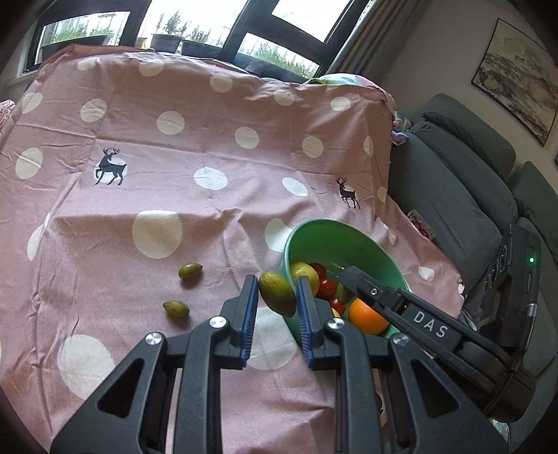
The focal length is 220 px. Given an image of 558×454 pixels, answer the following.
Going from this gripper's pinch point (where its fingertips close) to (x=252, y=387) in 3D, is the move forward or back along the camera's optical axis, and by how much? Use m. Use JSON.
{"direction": "forward", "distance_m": 0.038}

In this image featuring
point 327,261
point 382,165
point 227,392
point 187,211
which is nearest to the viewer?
point 227,392

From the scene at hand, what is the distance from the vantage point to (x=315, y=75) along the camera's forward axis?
1.222 meters

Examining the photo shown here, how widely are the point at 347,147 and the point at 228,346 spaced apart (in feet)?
2.121

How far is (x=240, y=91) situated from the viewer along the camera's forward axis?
0.501 m

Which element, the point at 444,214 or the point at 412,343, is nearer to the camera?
the point at 412,343

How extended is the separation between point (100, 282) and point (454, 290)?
827 millimetres

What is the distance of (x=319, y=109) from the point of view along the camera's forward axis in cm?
60.3

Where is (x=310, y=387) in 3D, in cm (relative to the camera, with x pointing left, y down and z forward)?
(-3.0, 15.6, 16.7)

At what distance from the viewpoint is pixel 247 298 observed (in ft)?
0.322

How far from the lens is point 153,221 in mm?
238

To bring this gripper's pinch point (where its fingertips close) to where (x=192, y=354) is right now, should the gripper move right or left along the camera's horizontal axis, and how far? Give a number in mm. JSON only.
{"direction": "left", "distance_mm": 29}

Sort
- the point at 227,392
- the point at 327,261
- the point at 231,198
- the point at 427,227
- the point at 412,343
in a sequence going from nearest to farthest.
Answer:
1. the point at 412,343
2. the point at 227,392
3. the point at 327,261
4. the point at 231,198
5. the point at 427,227

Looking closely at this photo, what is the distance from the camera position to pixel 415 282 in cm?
47.1

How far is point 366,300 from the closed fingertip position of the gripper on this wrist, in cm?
6.1

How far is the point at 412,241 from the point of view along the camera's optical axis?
0.598 m

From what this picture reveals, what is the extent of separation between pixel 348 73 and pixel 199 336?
4.596 ft

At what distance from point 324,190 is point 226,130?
30.3cm

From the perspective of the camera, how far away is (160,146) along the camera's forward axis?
0.369m

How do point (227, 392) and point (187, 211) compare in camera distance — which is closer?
point (227, 392)

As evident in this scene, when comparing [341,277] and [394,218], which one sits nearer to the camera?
[341,277]

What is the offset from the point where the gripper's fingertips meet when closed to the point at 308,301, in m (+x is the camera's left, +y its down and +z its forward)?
(-0.013, -0.001, -0.036)

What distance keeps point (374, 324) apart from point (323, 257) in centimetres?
13.4

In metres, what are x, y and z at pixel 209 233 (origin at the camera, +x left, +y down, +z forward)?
(0.095, 0.007, 0.276)

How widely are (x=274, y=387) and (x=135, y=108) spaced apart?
0.560 meters

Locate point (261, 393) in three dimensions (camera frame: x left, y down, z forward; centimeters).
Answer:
(1.8, 16.3, 16.5)

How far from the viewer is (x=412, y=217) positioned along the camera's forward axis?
0.611 m
